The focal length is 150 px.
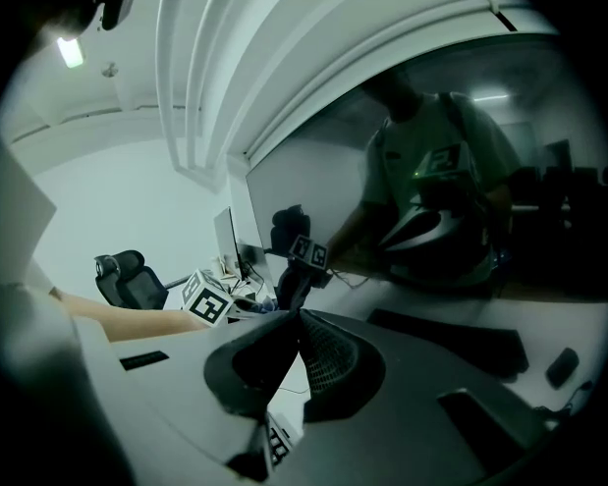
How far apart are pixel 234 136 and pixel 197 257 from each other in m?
1.491

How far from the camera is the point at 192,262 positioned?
1.596 metres

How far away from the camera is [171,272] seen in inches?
55.60

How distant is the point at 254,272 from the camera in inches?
31.04

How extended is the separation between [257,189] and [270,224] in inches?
2.83

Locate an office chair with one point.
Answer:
(125, 275)

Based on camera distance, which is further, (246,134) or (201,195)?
(201,195)

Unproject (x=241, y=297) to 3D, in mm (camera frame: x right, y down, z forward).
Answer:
(-148, 131, 325)

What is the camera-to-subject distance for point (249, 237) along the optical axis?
1.339 metres

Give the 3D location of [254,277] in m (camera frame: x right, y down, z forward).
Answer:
(-0.280, 0.198, 0.814)

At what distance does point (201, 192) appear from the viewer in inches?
67.52

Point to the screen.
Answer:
(429, 188)

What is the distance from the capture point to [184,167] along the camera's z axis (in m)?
1.541

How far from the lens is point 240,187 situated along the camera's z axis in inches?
50.06

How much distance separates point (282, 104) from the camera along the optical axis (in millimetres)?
674

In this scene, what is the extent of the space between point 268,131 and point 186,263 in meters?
1.745

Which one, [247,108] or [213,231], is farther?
[213,231]

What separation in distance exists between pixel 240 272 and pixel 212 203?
1594mm

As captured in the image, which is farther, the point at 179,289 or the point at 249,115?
the point at 179,289
